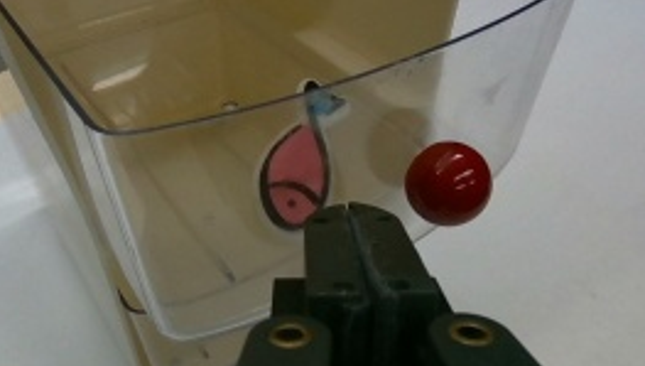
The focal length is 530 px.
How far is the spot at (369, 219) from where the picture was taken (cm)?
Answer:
about 10.4 cm
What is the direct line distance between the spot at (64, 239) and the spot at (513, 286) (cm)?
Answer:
about 22.6 cm
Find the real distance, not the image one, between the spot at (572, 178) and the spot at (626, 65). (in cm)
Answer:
about 16.1 cm
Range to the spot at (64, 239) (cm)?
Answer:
about 26.6 cm
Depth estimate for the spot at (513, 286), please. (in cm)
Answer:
about 26.1 cm
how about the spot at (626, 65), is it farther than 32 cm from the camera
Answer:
yes
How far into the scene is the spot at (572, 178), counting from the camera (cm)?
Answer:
about 32.5 cm
